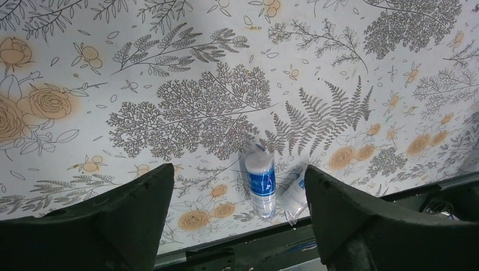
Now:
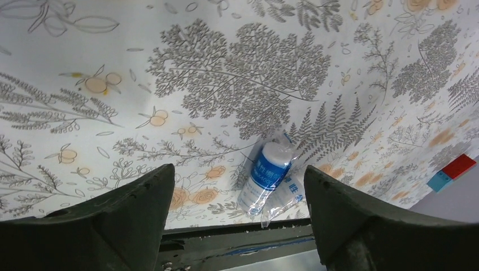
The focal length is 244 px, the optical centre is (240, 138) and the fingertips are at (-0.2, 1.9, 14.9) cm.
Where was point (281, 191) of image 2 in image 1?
[292, 190]
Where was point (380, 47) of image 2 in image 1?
[313, 31]
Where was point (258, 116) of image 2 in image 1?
[224, 139]
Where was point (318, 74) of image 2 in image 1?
[258, 84]
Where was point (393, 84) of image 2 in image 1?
[366, 49]
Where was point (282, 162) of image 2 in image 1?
[261, 170]
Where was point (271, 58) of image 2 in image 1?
[199, 96]
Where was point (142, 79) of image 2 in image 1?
[114, 152]
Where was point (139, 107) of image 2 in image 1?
[125, 168]
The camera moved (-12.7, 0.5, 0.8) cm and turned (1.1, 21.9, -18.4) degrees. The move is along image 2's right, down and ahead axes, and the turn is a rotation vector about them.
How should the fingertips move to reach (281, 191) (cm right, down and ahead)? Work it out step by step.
Match in image 1: (292, 190)
Lens distortion: small
With the camera's turn undone = (292, 190) rotated by (-1.1, -21.9, 18.4) degrees = (179, 194)
Shift in x = 179 - 281 = -102 px
Pixels from centre = 179 - 240 = -61 px
Depth = (focal length × move right - pixels from centre × move ahead) / shift = (244 × (-12.7) - (-61) × 0.8) / (-102) = (-3098.8 - (-48.8)) / (-102) = -3050 / (-102) = 29.9 cm
Right of the camera = (x - centre x) × depth / focal length = (281 - 240) × 29.9 / 244 = 5.0 cm
Down from the camera = (y - centre y) × depth / focal length = (191 - 138) × 29.9 / 244 = 6.5 cm
From the fingertips = (right, down, depth) - fingertips = (5.0, 6.5, 29.9) - (-0.2, 1.9, 14.9) = (5.2, 4.6, 15.0) cm
Is that point where the fingertips would close? no
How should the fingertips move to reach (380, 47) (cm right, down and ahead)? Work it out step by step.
Match in image 1: (313, 31)
Lens distortion: small
With the camera's turn undone = (313, 31) rotated by (-1.1, -21.9, 18.4) degrees = (246, 55)
Shift in x = 246 - 380 = -134 px
Pixels from centre = 246 - 240 = 6 px
Depth = (focal length × move right - pixels from centre × move ahead) / shift = (244 × (-12.7) - 6 × 0.8) / (-134) = (-3098.8 - 4.8) / (-134) = -3103.6 / (-134) = 23.2 cm
Right of the camera ≈ 13.6 cm
Down from the camera ≈ -8.7 cm
From the fingertips = (right, down, depth) - fingertips = (13.6, -8.7, 23.2) - (-0.2, 1.9, 14.9) = (13.8, -10.6, 8.3) cm
Is that point where the fingertips would close? no
